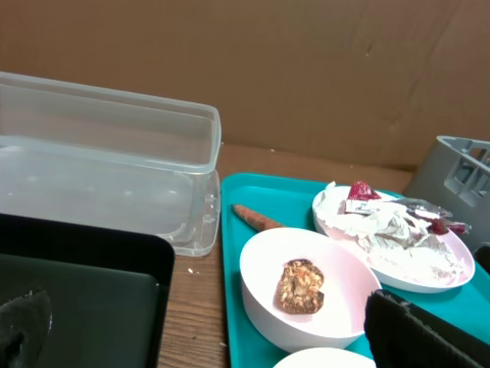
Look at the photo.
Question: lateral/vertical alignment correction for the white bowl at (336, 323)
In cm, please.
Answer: Right: 11.2cm, down: 16.4cm.

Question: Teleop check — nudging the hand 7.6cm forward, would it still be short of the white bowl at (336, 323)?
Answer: Yep.

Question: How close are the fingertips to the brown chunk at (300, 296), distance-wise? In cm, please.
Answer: 22.0cm.

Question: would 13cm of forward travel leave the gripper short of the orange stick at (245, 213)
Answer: Yep.

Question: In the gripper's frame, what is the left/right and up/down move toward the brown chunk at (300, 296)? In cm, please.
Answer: Right: 8.0cm, down: 14.3cm.

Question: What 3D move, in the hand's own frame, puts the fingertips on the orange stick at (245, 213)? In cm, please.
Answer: Right: 4.4cm, down: 13.5cm, forward: 27.6cm.

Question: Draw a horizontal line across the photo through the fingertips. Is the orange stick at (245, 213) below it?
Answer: Nope.

